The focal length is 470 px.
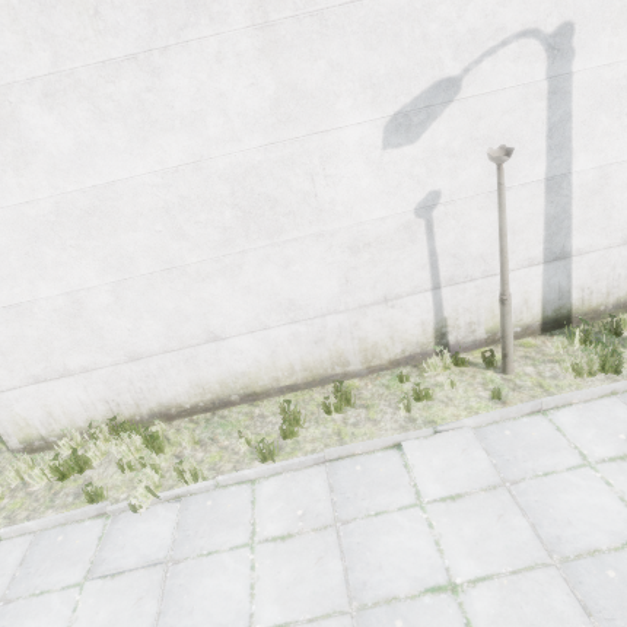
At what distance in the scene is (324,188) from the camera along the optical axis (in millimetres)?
6558

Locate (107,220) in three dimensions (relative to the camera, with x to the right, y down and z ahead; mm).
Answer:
(-2856, -1281, 6444)

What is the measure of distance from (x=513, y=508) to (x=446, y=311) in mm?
3277

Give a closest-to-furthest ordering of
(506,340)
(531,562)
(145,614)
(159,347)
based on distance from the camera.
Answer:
(531,562) → (145,614) → (506,340) → (159,347)

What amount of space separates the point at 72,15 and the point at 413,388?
254 inches

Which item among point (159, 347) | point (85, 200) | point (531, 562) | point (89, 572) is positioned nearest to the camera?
point (531, 562)

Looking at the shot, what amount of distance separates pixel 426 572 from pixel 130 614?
3.11 metres

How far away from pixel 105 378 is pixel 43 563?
266 centimetres

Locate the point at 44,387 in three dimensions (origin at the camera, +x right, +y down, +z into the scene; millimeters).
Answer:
(-4283, 1172, 7415)

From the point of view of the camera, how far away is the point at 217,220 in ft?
21.6

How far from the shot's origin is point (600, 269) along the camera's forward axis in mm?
7529

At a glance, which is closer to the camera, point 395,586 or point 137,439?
point 395,586

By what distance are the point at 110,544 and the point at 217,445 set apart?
6.24ft

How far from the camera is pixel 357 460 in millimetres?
6227

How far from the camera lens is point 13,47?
551cm

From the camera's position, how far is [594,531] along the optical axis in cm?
468

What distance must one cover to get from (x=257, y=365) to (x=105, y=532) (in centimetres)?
311

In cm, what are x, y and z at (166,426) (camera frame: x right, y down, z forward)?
(-246, 189, 782)

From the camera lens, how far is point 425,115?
6290 millimetres

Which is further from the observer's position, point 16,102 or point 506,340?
point 506,340

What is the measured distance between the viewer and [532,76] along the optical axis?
622 cm

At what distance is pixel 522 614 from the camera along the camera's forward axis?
4147 millimetres

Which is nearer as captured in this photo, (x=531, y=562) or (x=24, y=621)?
(x=531, y=562)
